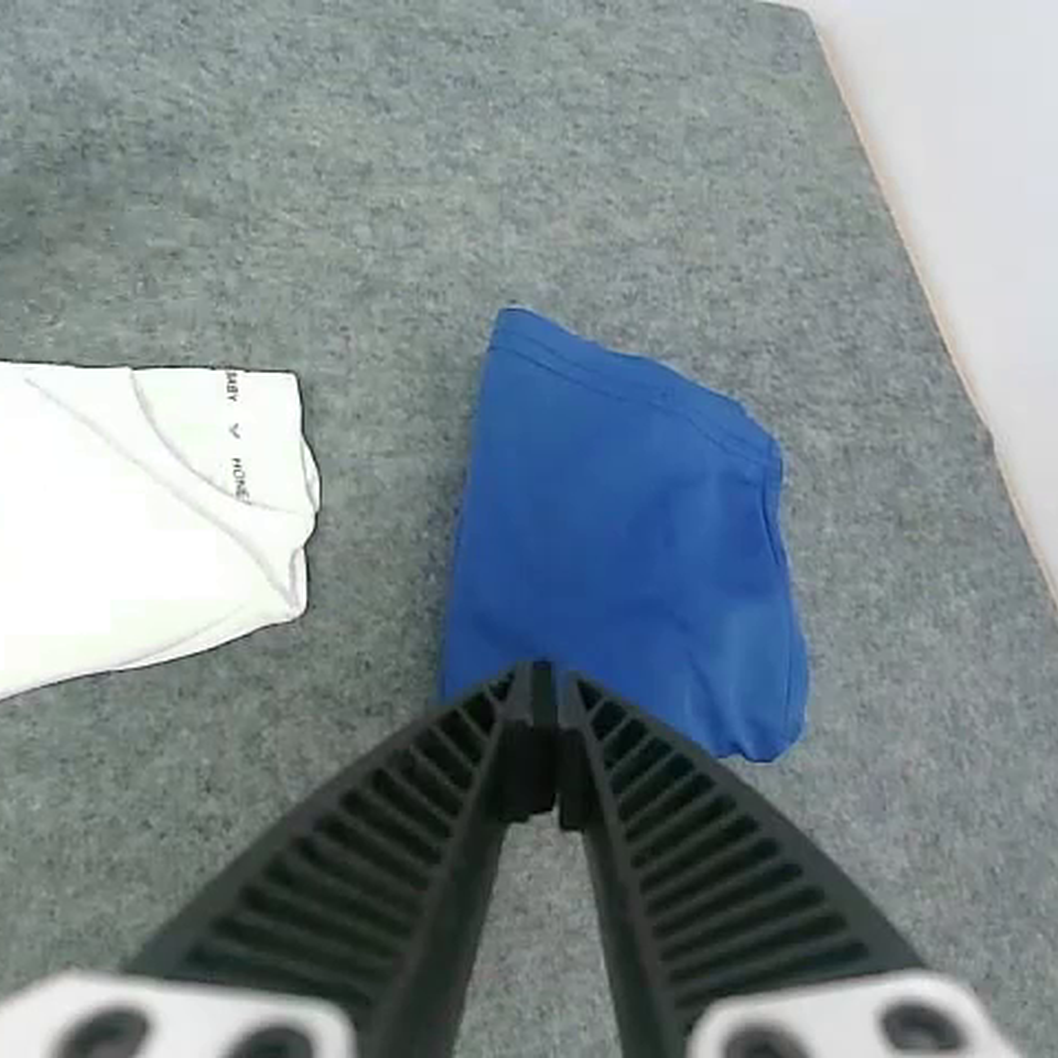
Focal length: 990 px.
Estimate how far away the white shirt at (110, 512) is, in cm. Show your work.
True size: about 10.7 cm
Edges: (110, 369), (110, 671)
Size in pixels = 671 - 369 = 302 px
Distance = focal length * true size / size in pixels = 990 * 10.7 / 302 = 35.1 cm
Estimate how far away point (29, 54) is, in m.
0.389
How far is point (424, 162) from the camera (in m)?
0.451
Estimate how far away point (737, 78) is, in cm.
56.6
